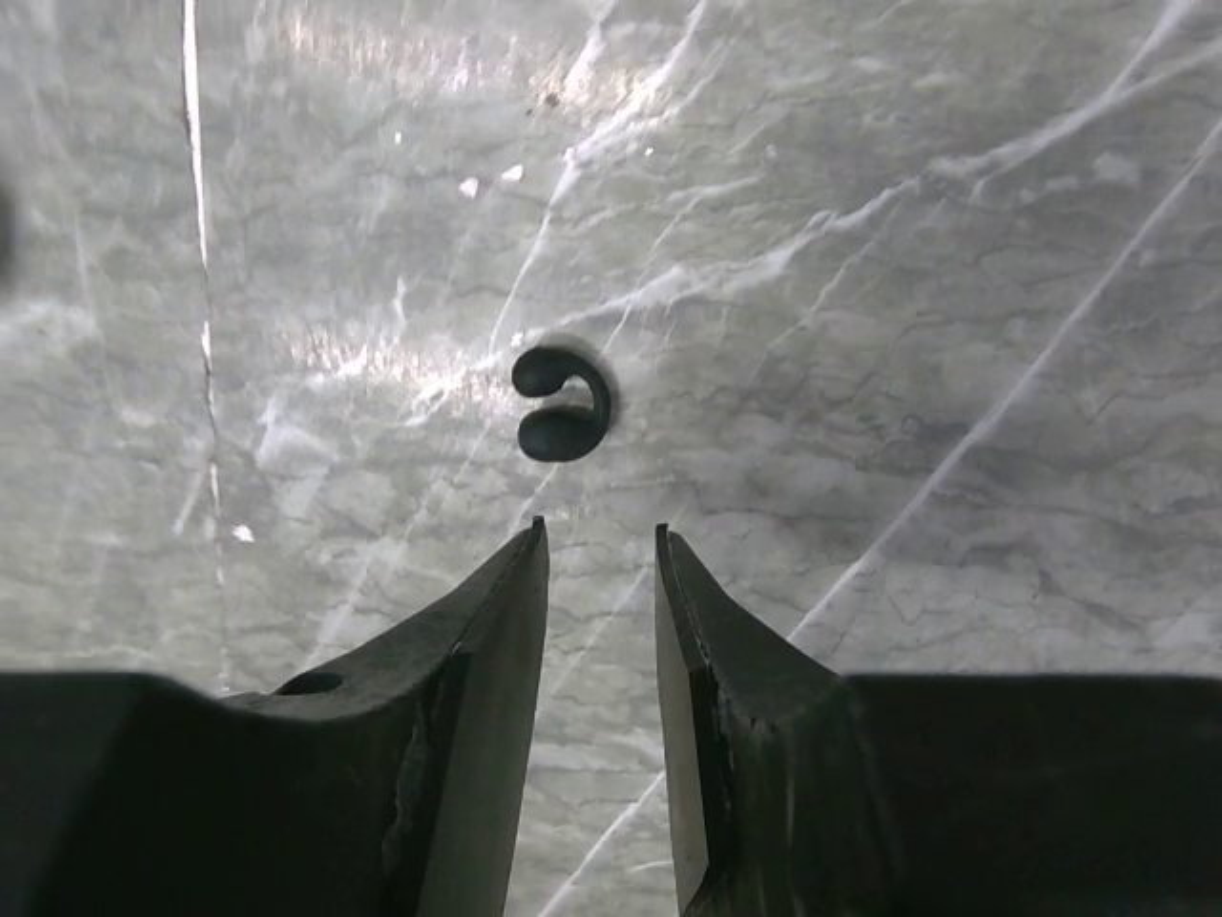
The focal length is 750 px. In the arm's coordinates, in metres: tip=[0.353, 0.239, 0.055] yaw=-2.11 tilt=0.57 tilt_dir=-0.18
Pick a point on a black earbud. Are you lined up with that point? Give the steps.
Black earbud: at (554, 434)
Spot straight below the gripper: (641, 476)
Error right in the picture ≈ -0.019 m
Error up in the picture ≈ 0.012 m
Picture right, in the arm's axes = (cos(yaw), sin(yaw)) = (cos(-2.11), sin(-2.11)) = (-0.513, -0.858)
Picture up, in the arm's axes = (-sin(yaw), cos(yaw)) = (0.858, -0.513)
Move = error right * picture right + error up * picture up = -0.019 * (-0.513, -0.858) + 0.012 * (0.858, -0.513) = (0.020, 0.010) m
Target = tip + move = (0.353, 0.239) + (0.020, 0.010) = (0.373, 0.249) m
Length of the move = sqrt(0.020^2 + 0.010^2) = 0.022 m
Lined up (within 0.02 m)? 0.022 >= 0.02, so no
